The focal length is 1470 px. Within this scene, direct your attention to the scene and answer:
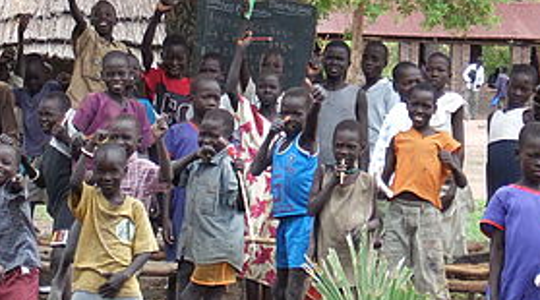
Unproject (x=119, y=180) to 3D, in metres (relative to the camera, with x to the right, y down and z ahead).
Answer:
(-0.71, 0.15, 6.88)

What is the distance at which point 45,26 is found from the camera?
48.2 ft

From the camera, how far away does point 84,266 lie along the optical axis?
697 centimetres

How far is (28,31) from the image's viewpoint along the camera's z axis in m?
14.7

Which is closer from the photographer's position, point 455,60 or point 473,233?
point 473,233

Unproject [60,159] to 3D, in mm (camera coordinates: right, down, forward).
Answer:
(-1284, 60, 9006)

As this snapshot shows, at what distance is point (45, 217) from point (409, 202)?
878cm

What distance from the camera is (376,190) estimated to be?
7.95 m

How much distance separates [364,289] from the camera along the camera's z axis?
23.5 ft

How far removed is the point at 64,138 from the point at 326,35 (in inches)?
1112

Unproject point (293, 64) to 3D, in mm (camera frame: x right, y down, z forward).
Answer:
(165, -606, 10495)

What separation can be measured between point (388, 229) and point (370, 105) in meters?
1.23

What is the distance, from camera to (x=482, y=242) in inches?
512

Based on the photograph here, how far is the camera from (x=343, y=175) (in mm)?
7647

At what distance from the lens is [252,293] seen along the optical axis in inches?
343

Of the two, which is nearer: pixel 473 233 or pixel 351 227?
pixel 351 227

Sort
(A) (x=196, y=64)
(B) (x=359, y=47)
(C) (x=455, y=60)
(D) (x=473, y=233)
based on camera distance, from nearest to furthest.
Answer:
(A) (x=196, y=64)
(D) (x=473, y=233)
(B) (x=359, y=47)
(C) (x=455, y=60)

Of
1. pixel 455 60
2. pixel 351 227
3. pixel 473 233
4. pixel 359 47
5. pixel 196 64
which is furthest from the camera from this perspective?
pixel 455 60

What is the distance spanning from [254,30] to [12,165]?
335 cm

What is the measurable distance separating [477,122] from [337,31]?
505 cm

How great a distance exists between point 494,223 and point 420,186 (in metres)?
1.43

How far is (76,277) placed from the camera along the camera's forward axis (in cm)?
700

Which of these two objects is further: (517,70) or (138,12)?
(138,12)
